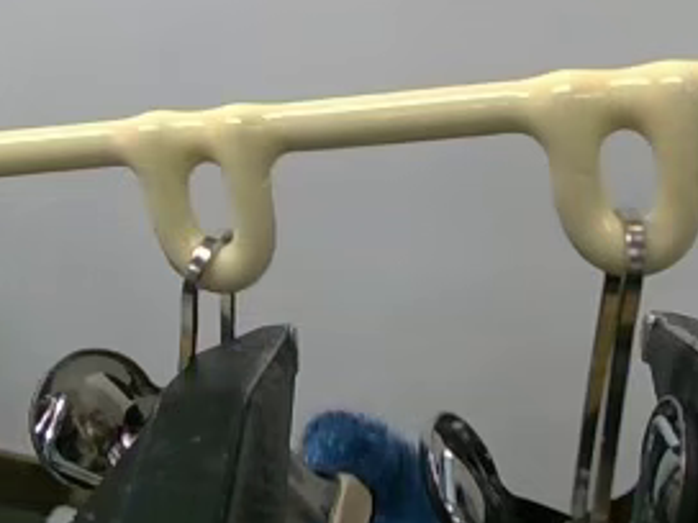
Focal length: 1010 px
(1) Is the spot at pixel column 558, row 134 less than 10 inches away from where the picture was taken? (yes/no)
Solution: Yes.
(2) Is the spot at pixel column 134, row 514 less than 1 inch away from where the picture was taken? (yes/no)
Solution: No.
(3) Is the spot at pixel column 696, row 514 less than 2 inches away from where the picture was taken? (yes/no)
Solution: No.
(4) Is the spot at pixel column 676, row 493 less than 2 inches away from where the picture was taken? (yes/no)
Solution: No.
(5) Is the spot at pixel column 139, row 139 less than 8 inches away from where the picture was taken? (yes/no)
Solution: Yes.
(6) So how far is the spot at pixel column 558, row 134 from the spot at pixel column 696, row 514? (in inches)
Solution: About 1.9 inches.
